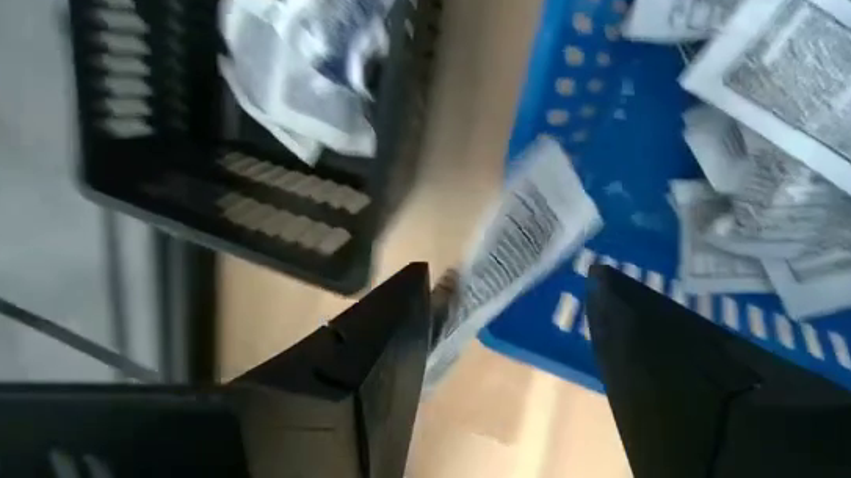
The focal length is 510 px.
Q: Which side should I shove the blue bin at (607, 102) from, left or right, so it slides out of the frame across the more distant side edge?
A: right
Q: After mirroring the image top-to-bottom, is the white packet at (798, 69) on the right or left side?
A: right
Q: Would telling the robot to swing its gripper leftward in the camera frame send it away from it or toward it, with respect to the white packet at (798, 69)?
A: away from it
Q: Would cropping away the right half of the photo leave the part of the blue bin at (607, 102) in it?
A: no
